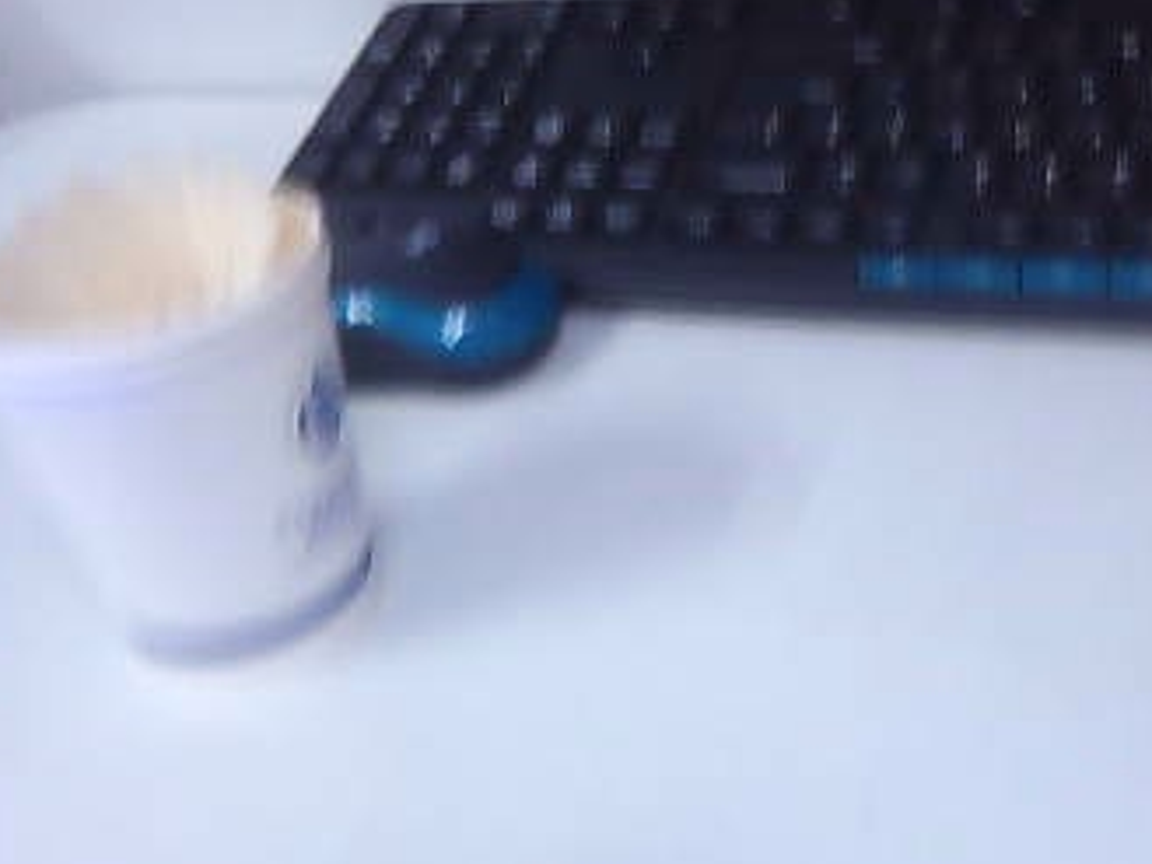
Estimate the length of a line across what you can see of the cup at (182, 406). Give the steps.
Physical span ≈ 6.7 cm
Edge pixels: (48, 495), (335, 306)
Span in the image = √((335 − 48)² + (495 − 306)²) = 344 px
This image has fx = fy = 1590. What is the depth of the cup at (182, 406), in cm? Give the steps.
Depth = focal length × physical span / span in the image = 1590 × 6.7 / 344 = 31.0 cm
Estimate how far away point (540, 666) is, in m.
0.336
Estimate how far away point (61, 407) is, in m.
0.294
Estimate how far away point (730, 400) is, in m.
0.419
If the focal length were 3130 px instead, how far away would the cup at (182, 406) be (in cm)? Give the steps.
Depth = focal length × physical span / span in the image = 3130 × 6.7 / 344 = 61.0 cm
